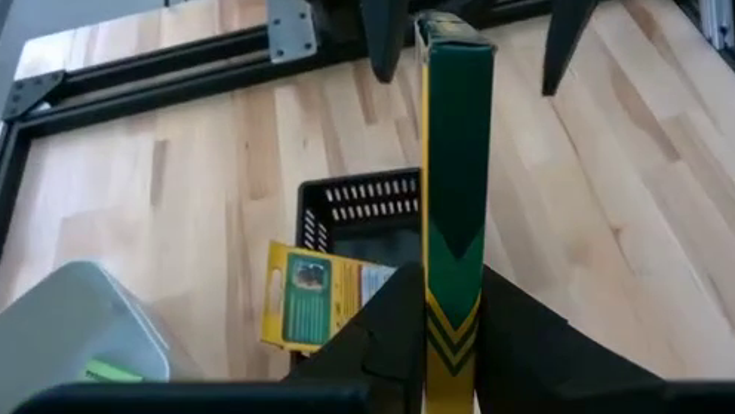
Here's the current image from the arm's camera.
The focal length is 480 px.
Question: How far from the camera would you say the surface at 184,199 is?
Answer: Approximately 470 mm.

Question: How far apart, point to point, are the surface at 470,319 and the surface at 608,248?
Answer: It comes to 339 mm.

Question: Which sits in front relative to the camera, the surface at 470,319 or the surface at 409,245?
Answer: The surface at 470,319 is closer to the camera.

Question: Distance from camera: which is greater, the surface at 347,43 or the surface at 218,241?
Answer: The surface at 347,43, I'd say.

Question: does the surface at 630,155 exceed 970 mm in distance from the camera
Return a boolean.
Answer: false

